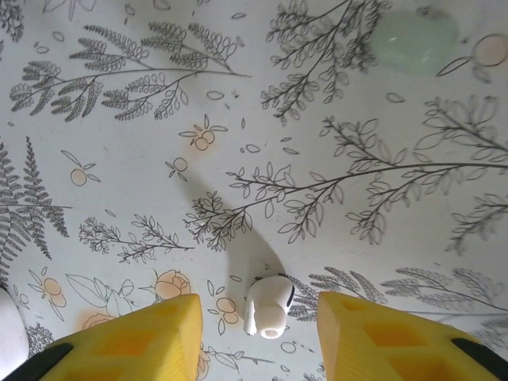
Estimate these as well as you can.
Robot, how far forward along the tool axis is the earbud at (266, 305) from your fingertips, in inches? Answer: Around 0.3 in to go.
